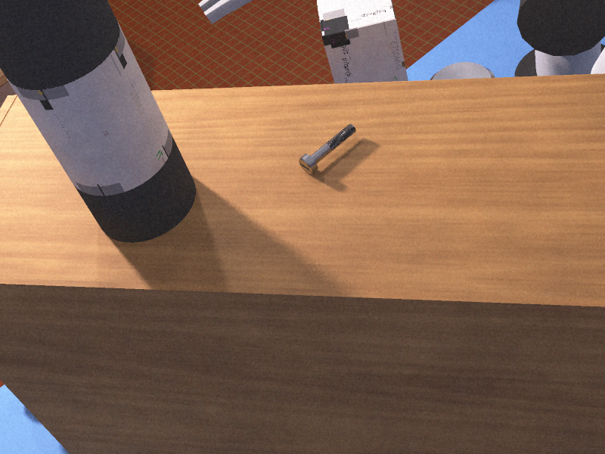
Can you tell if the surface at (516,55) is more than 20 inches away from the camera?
Yep.
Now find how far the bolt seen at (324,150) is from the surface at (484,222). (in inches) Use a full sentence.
The surface at (484,222) and the bolt seen at (324,150) sit about 4.0 inches from each other.
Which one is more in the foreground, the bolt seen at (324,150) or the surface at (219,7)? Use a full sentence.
Measured from the camera, the closer of the bolt seen at (324,150) and the surface at (219,7) is the bolt seen at (324,150).
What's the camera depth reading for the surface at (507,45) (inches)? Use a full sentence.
Along the camera's viewing axis, the surface at (507,45) is 42.7 inches out.
